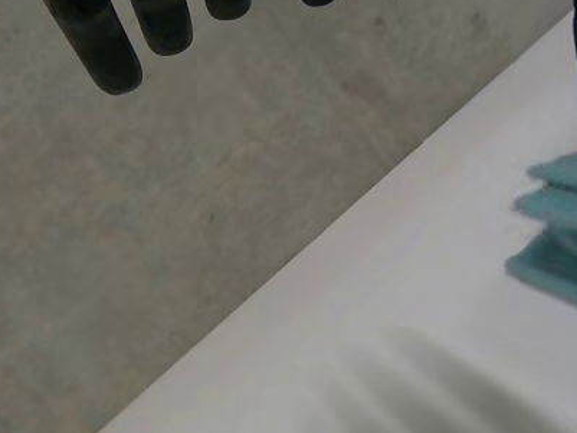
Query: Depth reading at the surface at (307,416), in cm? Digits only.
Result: 38.4
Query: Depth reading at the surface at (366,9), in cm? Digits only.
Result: 67.9
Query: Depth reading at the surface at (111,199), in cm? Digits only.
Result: 63.3
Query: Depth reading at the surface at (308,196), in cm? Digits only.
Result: 68.0
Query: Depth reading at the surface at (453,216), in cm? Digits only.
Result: 46.9
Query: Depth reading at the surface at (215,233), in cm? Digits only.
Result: 65.9
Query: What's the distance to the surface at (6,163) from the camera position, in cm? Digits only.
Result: 60.8
